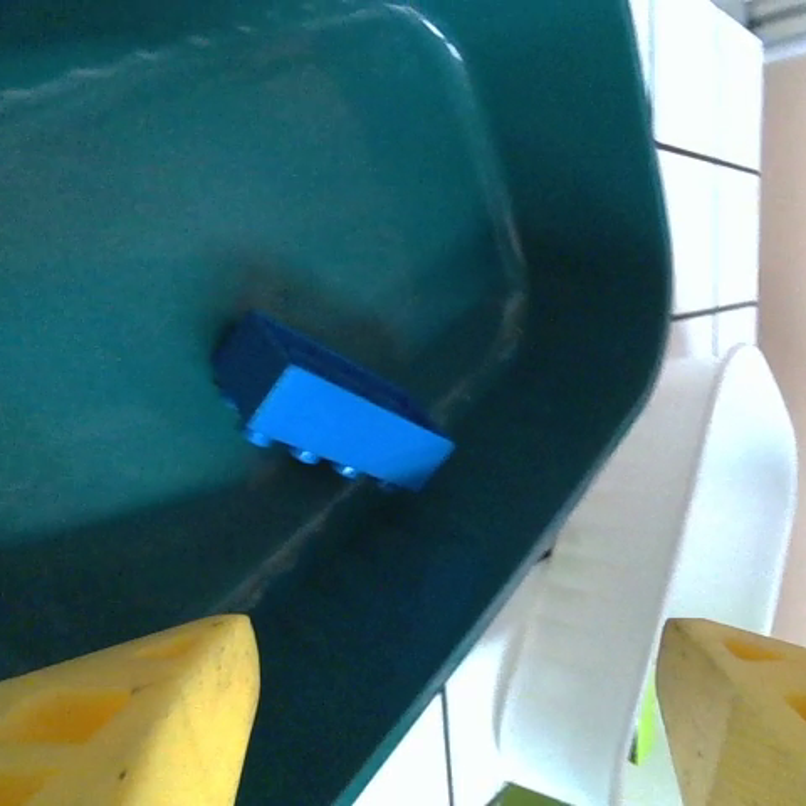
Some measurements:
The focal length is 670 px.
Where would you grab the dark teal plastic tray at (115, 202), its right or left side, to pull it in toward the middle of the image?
right
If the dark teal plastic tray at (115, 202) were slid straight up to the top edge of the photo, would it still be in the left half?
yes
